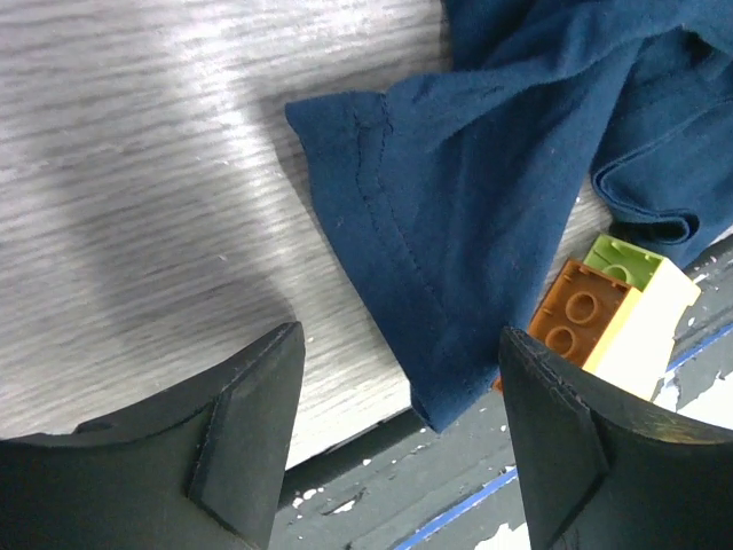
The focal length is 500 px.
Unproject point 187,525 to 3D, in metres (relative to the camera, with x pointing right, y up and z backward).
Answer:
(-0.026, -0.036, -0.074)

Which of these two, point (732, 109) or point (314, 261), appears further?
point (732, 109)

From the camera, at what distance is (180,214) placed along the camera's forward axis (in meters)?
0.125

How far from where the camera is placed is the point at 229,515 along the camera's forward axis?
90 mm

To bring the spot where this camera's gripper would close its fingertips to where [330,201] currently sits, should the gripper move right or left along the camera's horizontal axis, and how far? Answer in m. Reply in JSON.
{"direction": "left", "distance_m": 0.019}

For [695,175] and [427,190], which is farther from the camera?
[695,175]

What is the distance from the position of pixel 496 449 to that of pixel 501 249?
4.74 inches

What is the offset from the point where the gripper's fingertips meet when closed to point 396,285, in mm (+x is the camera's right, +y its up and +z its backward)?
(0, 15, -4)

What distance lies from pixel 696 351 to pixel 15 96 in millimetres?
329

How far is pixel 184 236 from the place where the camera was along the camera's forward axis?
0.128 meters

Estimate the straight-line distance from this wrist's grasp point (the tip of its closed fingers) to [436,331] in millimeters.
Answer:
16

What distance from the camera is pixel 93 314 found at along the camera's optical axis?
12.5cm

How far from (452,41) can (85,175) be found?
99 millimetres

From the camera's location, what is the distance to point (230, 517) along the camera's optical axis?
0.091 m

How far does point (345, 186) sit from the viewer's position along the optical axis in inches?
5.31

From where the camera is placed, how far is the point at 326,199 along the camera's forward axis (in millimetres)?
136

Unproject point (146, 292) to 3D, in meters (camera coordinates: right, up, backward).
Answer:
(-0.055, -0.004, -0.129)

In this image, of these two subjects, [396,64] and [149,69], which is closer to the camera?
[149,69]

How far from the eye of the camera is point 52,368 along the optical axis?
0.126 m

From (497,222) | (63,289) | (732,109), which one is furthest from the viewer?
(732,109)

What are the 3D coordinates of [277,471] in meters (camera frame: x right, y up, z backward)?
(-0.021, -0.048, -0.122)

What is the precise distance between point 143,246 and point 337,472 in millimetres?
109

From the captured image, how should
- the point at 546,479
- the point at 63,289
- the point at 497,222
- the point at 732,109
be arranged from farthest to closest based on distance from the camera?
the point at 732,109 > the point at 497,222 > the point at 63,289 > the point at 546,479

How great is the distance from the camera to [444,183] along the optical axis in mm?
146

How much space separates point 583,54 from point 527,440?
0.092m

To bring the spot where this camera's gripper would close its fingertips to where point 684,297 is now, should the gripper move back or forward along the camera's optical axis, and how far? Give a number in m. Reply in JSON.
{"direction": "forward", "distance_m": 0.043}

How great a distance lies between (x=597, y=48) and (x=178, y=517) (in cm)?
12.6
